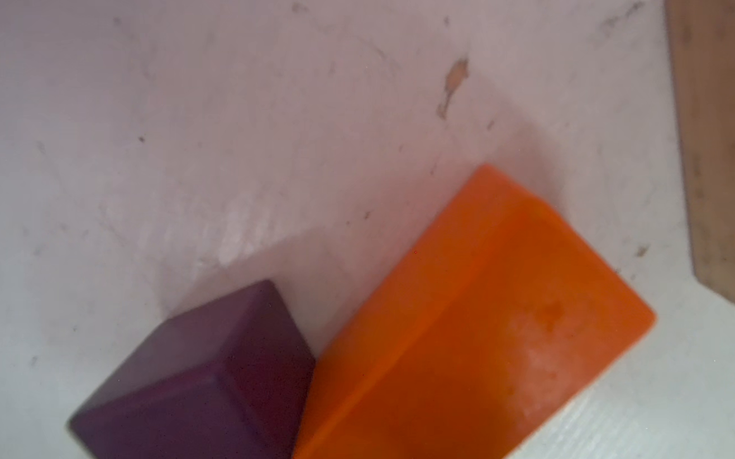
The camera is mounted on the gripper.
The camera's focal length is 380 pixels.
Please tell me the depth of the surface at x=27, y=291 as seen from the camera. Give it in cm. 9.0 cm
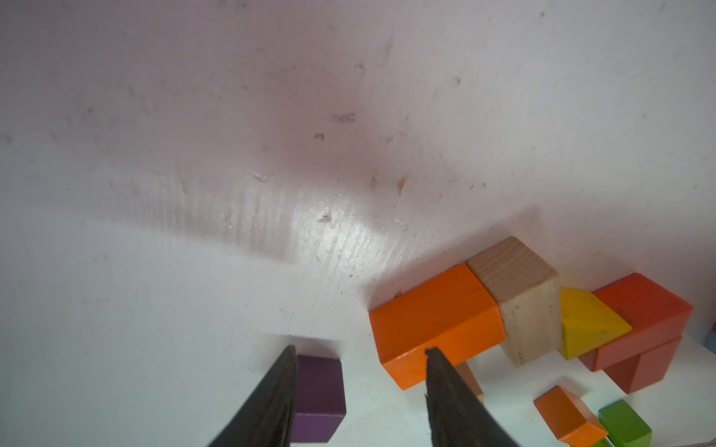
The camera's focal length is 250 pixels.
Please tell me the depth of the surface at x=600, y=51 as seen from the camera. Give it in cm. 9.6 cm
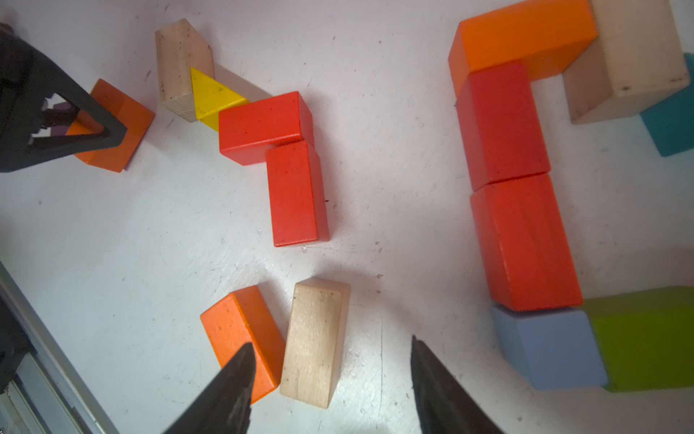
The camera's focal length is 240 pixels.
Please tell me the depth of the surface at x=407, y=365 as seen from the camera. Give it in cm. 15.3 cm
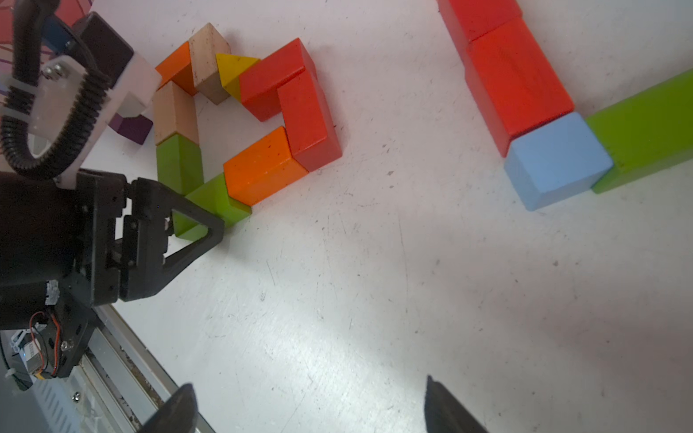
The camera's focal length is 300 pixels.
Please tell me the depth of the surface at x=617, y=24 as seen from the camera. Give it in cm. 19.5 cm
